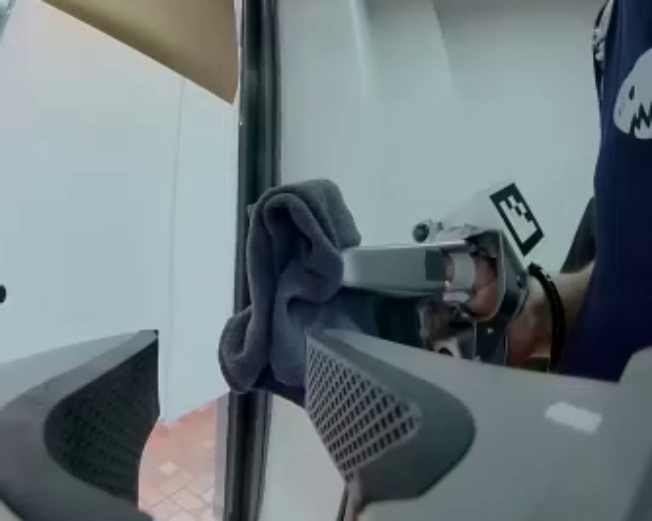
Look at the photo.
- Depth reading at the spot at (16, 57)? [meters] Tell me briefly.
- About 0.205 meters.
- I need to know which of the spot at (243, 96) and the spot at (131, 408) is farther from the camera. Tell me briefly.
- That would be the spot at (243, 96).
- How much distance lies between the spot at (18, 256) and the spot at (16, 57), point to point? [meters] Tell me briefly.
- Roughly 0.320 meters in a straight line.
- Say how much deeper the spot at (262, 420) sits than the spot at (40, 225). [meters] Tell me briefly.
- 0.651 meters.
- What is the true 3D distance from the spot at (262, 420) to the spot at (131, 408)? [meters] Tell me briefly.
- Close to 1.006 meters.
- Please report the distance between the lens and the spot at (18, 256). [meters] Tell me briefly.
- Depth: 0.280 meters.
